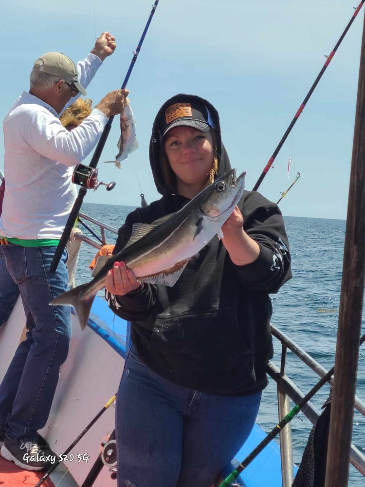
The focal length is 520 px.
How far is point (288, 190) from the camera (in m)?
4.758
